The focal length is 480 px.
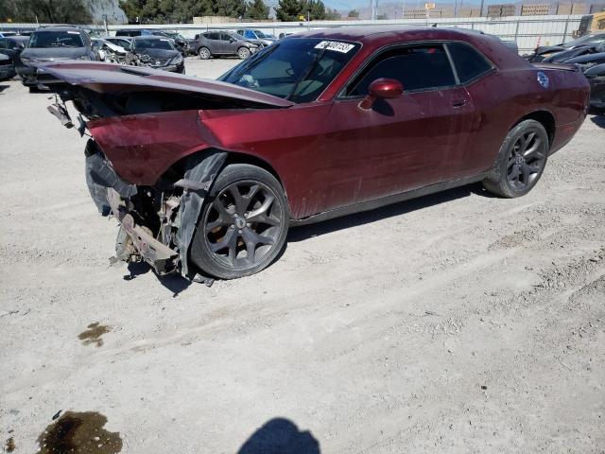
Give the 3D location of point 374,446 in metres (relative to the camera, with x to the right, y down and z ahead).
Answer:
(0.33, 1.02, 2.23)

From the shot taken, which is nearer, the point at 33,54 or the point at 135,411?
the point at 135,411

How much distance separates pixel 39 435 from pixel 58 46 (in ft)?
49.3

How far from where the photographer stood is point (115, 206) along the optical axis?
138 inches

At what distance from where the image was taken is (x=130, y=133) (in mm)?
2953

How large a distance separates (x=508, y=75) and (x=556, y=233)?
1561mm

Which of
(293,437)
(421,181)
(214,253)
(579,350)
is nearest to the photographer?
(293,437)

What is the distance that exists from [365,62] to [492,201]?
2.33 meters

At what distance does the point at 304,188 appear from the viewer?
11.9ft

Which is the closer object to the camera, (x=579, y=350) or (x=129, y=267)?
(x=579, y=350)

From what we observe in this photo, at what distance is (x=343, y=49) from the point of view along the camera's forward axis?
3.83 meters

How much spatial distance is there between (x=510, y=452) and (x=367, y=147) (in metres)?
2.32

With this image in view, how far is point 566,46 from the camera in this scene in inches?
580

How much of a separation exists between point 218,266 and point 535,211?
334 cm

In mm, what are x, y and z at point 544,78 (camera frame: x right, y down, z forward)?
(2465, -1514, 4910)

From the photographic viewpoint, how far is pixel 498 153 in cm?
480

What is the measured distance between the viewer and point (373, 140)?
3.77 meters

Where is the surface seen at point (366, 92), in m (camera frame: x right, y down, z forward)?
(0.49, -1.04, 3.74)

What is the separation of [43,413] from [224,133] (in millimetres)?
1894

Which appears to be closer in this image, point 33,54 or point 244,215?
point 244,215

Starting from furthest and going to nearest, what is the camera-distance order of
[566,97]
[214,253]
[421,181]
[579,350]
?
[566,97]
[421,181]
[214,253]
[579,350]

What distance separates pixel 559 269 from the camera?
3770 millimetres

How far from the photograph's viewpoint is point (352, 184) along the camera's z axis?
3.84 m
